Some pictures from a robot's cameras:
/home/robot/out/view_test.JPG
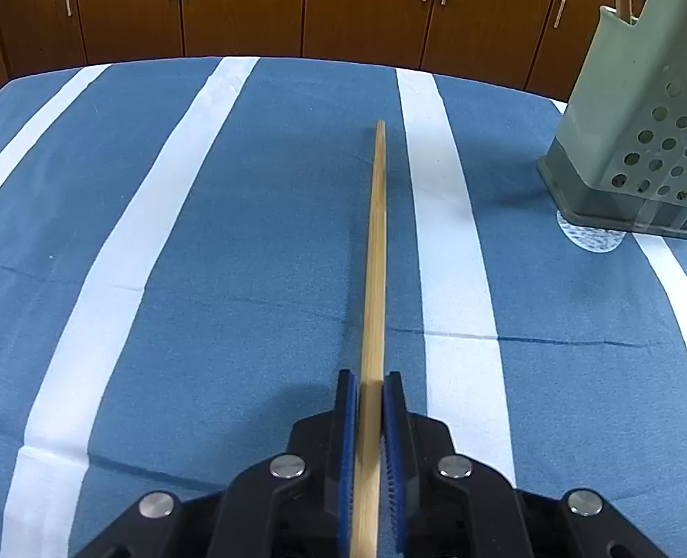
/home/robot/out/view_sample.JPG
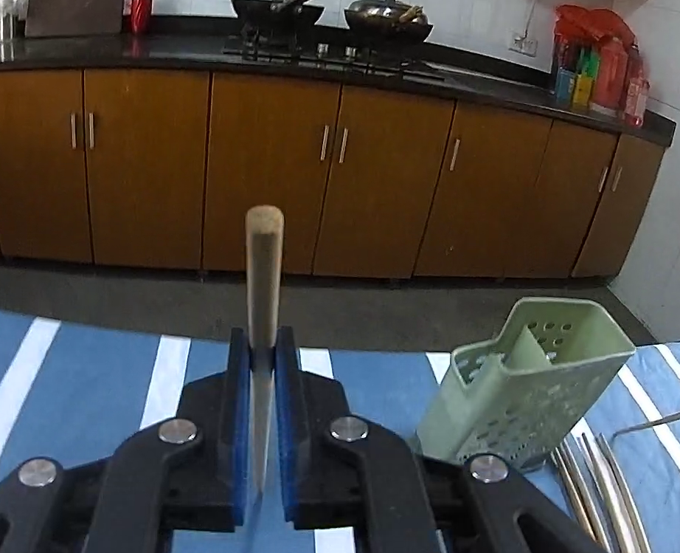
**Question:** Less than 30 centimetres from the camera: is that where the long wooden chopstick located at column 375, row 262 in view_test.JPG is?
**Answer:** yep

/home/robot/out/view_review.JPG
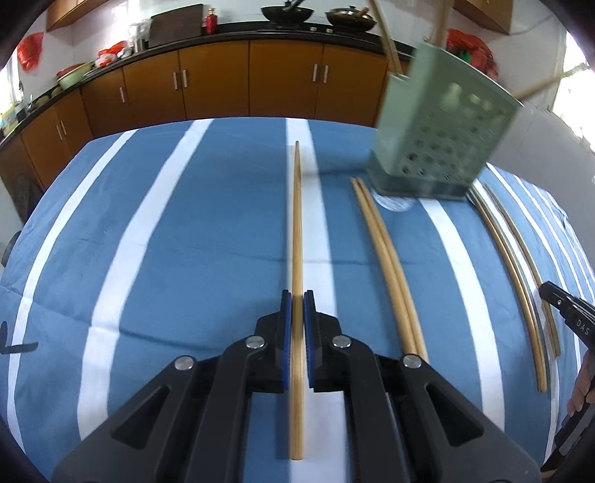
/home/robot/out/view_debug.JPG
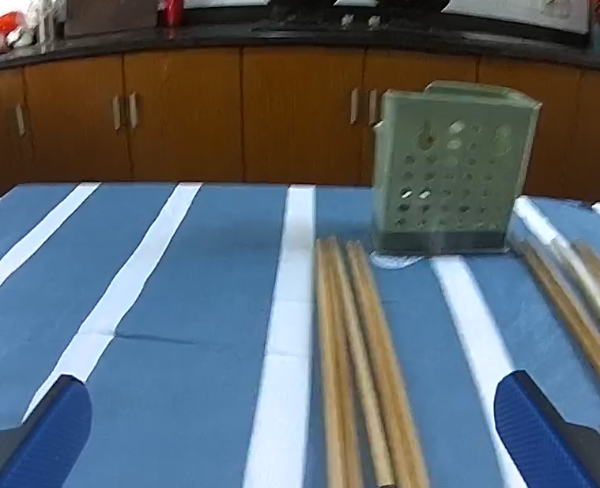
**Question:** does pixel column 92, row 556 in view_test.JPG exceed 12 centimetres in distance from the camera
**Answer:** nope

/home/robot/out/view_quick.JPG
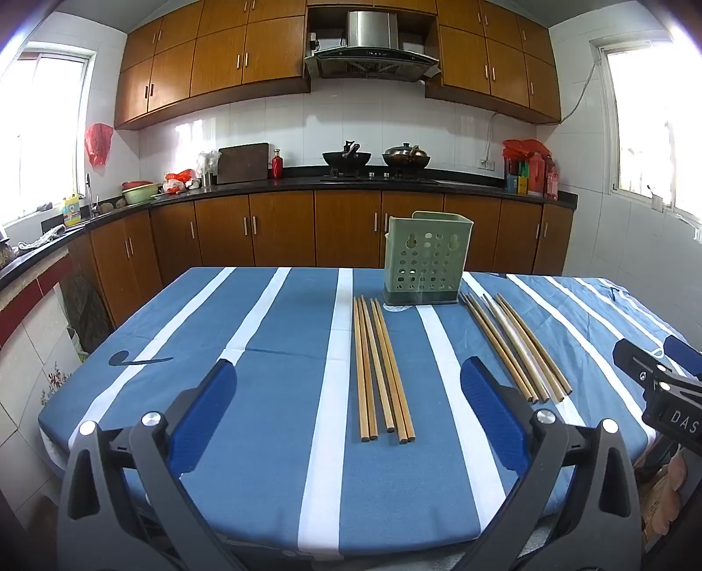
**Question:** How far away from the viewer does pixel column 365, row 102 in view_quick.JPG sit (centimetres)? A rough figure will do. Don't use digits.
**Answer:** one hundred sixty-nine centimetres

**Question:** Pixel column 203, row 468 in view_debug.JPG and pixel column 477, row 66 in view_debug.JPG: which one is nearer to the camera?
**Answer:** pixel column 203, row 468 in view_debug.JPG

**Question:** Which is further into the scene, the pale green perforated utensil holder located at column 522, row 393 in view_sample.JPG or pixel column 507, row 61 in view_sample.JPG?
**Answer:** pixel column 507, row 61 in view_sample.JPG

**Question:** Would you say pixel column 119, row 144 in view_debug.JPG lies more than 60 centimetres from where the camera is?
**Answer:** yep

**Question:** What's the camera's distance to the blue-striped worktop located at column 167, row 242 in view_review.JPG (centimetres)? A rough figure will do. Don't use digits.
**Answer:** fifteen centimetres

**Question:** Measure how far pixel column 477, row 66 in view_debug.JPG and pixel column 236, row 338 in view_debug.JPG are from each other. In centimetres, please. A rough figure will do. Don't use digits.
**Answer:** one hundred forty-three centimetres

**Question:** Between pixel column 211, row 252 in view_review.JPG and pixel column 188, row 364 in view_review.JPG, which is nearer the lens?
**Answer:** pixel column 188, row 364 in view_review.JPG

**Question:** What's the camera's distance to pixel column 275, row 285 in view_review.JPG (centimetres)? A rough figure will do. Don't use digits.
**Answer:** fourteen centimetres

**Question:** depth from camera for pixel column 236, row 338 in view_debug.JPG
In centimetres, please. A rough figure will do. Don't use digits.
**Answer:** thirty-two centimetres

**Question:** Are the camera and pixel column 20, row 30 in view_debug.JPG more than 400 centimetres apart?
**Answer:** nope

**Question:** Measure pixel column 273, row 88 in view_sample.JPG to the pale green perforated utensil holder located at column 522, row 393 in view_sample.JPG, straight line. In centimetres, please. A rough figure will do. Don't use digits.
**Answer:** one hundred sixteen centimetres

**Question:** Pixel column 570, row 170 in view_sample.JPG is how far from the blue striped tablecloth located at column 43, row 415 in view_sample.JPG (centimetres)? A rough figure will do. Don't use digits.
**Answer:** one hundred seventy-seven centimetres

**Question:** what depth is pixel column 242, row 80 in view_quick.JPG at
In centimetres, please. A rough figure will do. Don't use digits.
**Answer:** one hundred twenty-seven centimetres

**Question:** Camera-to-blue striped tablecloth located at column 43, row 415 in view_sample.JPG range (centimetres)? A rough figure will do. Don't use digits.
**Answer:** twenty-nine centimetres

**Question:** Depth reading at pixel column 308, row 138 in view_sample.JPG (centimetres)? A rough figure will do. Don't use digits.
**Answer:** one hundred thirty-one centimetres

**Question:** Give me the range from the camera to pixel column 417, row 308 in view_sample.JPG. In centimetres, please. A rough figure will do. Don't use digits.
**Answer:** one hundred sixty-three centimetres

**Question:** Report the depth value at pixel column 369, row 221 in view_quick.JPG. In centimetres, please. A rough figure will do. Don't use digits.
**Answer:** one hundred fifty-two centimetres

